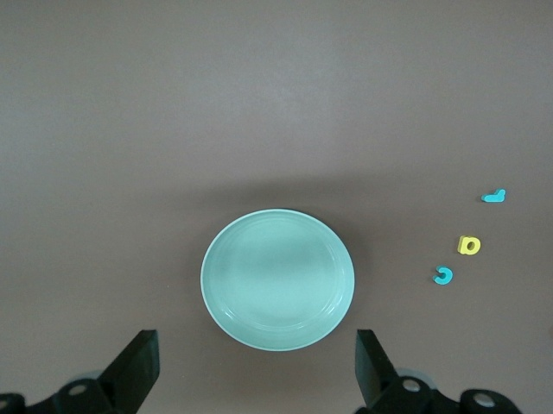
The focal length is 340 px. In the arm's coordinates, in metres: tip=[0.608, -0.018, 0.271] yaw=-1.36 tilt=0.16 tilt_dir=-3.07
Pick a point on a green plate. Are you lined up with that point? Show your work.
Green plate: pixel (276, 279)
Going straight down, the gripper lands at: (274, 211)
Gap right in the image ≈ 0.000 m
Gap up in the image ≈ -0.100 m
Image right, in the arm's axes = (cos(yaw), sin(yaw)) = (cos(-1.36), sin(-1.36)) = (0.209, -0.978)
Image up, in the arm's axes = (-sin(yaw), cos(yaw)) = (0.978, 0.209)
Move = gap right × image right + gap up × image up = 0.000 × (0.209, -0.978) + (-0.100) × (0.978, 0.209) = (-0.098, -0.021) m
Goal = tip + move = (0.608, -0.018) + (-0.098, -0.021) = (0.510, -0.039) m
Distance to move = √((-0.098)² + (-0.021)²) = 0.100 m
Lined up (within 0.02 m)? 0.100 ≥ 0.02, so no
